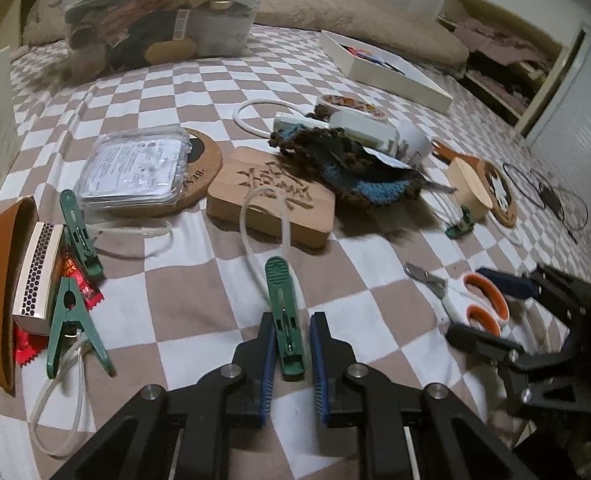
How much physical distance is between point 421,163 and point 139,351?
31.2 centimetres

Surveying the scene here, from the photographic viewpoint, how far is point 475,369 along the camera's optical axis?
12.4cm

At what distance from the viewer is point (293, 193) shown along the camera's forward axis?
6.20 inches

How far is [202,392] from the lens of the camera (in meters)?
0.063

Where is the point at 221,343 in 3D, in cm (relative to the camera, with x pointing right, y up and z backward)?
(-3.3, -4.5, -10.6)

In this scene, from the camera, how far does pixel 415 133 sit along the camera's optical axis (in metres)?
0.221

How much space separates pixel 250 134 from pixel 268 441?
22.0cm

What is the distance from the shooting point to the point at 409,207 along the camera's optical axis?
0.210 metres

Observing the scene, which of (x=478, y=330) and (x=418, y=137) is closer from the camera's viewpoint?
(x=478, y=330)

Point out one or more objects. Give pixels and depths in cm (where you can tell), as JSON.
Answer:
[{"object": "matchbox", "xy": [34, 277]}, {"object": "carved wooden block", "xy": [272, 197], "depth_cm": 15.0}, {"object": "green clothes peg", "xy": [285, 316], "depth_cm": 10.4}, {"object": "checked bedspread", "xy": [192, 286], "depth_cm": 12.0}]

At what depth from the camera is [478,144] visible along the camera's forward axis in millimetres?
449

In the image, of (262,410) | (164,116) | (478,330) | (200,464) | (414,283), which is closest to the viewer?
(200,464)

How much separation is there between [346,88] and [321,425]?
44.1 cm

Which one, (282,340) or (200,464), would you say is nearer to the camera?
(200,464)

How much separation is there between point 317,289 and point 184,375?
79mm

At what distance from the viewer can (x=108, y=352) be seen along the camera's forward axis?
87mm

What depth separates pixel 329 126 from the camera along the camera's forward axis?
0.202 metres

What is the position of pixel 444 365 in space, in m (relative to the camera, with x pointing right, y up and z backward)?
(0.088, -0.072, -0.122)
